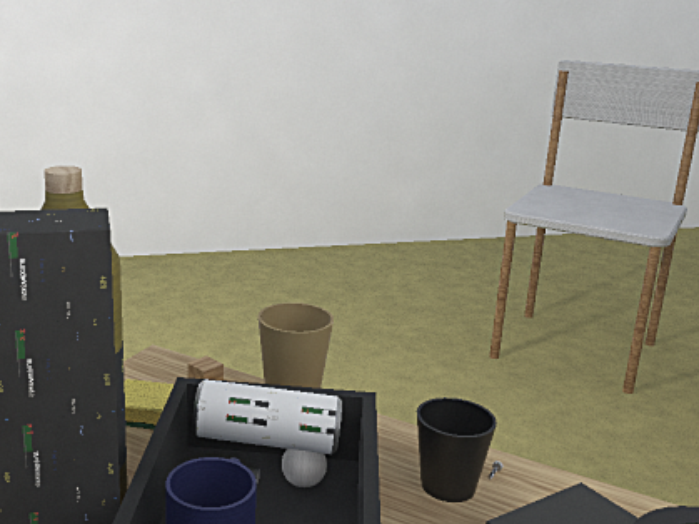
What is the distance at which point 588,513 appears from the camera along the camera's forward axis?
0.727 m

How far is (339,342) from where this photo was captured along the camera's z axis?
264.9cm

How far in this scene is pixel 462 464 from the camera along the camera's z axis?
2.585ft

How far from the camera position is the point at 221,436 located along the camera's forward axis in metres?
0.765

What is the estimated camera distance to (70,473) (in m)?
0.638

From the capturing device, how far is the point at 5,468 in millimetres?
620

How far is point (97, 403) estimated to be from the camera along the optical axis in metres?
0.625
